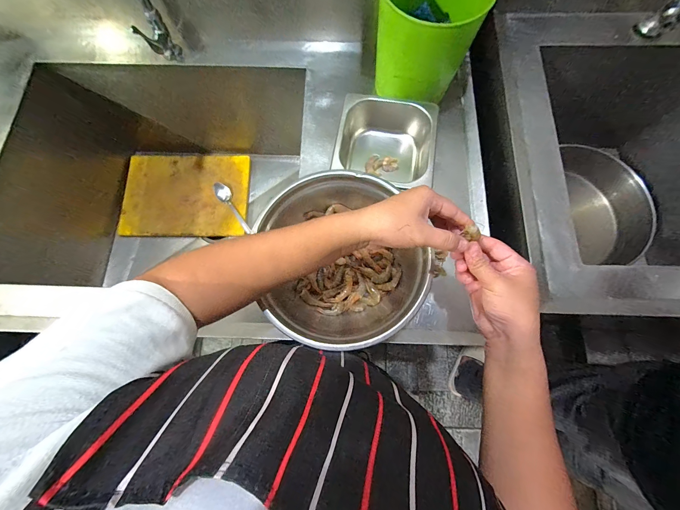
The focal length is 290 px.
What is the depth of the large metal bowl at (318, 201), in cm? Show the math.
Opposite edges: (258, 299), (425, 298)
Actual size ≈ 23.9 cm
Size in the image = √((425 − 258)² + (299 − 298)²) = 167 px
Distance = focal length × actual size / size in the image = 290 × 23.9 / 167 = 41.5 cm
